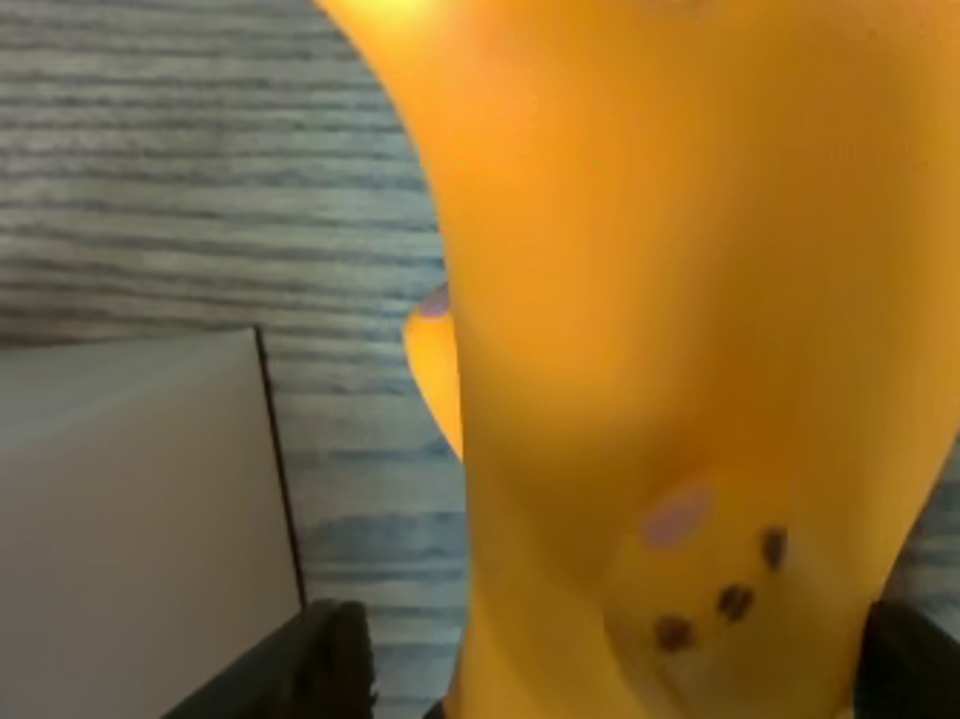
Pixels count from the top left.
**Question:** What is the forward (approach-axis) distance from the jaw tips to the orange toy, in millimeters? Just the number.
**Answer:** 6

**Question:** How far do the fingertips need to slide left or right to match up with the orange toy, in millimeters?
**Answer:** right 9

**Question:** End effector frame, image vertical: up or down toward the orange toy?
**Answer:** up

